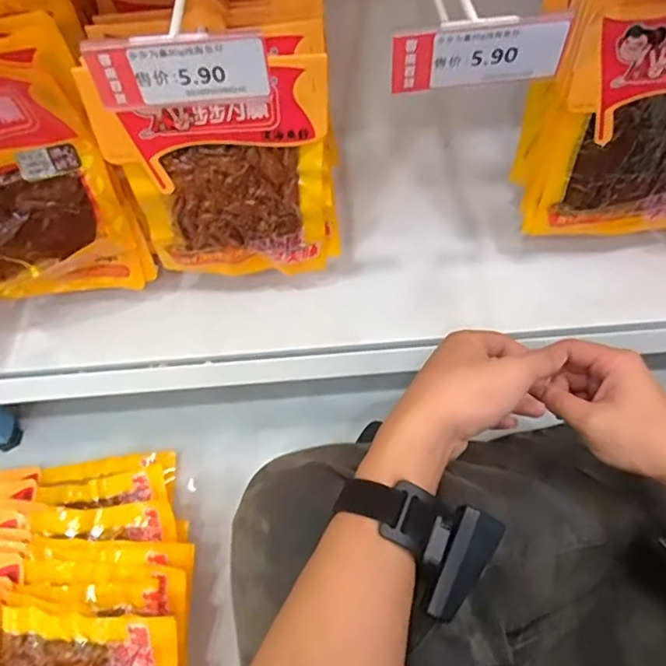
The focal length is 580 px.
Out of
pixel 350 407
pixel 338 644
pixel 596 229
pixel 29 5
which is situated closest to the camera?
pixel 338 644

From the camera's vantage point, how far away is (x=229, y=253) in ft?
1.86

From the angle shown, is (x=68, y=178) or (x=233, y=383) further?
(x=233, y=383)

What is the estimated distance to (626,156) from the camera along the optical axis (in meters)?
0.53

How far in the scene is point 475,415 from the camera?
0.37 meters

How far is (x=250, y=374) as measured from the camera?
613mm

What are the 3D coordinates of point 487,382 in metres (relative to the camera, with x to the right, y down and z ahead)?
(0.098, 0.031, 0.371)

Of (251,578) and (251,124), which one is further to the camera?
(251,124)

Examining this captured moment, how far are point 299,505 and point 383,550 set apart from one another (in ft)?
0.27

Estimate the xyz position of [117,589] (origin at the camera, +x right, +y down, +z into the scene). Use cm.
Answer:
(-19.2, 22.8, 51.8)

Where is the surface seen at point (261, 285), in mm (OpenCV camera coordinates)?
(-81, -53, 653)

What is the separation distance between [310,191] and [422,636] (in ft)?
1.17

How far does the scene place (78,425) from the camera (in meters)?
0.70

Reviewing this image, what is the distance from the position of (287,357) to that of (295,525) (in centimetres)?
25.3

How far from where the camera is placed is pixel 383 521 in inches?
13.15

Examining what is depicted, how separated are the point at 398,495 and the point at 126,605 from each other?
0.31m

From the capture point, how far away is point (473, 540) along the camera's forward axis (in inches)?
14.21

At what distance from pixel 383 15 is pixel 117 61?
0.46 metres

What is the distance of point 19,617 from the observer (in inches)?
18.97

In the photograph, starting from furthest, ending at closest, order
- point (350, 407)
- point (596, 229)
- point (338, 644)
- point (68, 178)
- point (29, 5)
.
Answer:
point (350, 407), point (596, 229), point (68, 178), point (29, 5), point (338, 644)

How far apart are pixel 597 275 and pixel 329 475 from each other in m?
0.40

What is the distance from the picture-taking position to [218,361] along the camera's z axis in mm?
611
